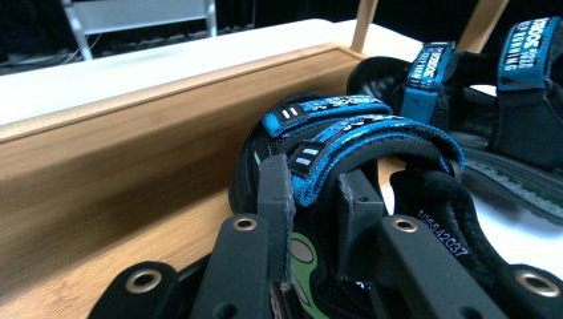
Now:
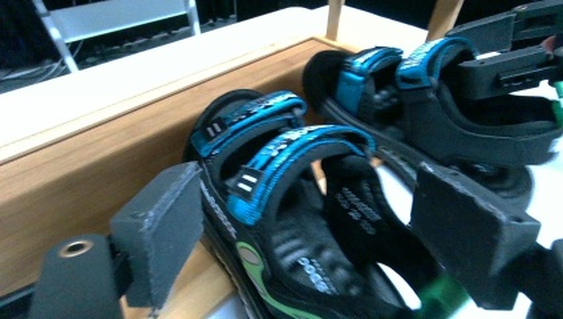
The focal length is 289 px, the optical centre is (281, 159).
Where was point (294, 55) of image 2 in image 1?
[318, 62]
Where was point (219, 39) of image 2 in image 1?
[244, 41]
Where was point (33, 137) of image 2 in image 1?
[59, 114]
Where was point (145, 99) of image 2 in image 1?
[171, 88]
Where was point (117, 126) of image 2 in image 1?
[142, 112]
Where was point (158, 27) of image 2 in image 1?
[175, 29]
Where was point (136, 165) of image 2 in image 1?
[159, 150]
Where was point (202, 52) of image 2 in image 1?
[227, 51]
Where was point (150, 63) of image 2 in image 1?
[176, 56]
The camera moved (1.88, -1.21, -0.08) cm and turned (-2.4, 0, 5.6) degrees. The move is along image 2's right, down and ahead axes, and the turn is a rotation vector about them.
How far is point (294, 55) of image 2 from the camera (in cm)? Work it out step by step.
Match in image 1: (318, 62)
Lens distortion: small
Corrected for the turn = (318, 62) rotated by (2.4, 0, -5.6) degrees = (308, 45)
Parallax in x = 308 - 294 = 14 px
Pixels from centre = 308 - 281 = 27 px
Depth = (focal length × move right - pixels from centre × move ahead) / parallax = (289 × 1.88 - 27 × (-0.08)) / 14 = (543.32 - (-2.16)) / 14 = 545.48 / 14 = 39.0 cm
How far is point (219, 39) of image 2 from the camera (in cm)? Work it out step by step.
Match in image 1: (244, 41)
Lens distortion: small
Corrected for the turn = (244, 41) rotated by (2.4, 0, -5.6) degrees = (231, 31)
Parallax in x = 231 - 219 = 12 px
Pixels from centre = 231 - 281 = -50 px
Depth = (focal length × move right - pixels from centre × move ahead) / parallax = (289 × 1.88 - (-50) × (-0.08)) / 12 = (543.32 - 4) / 12 = 539.32 / 12 = 44.9 cm
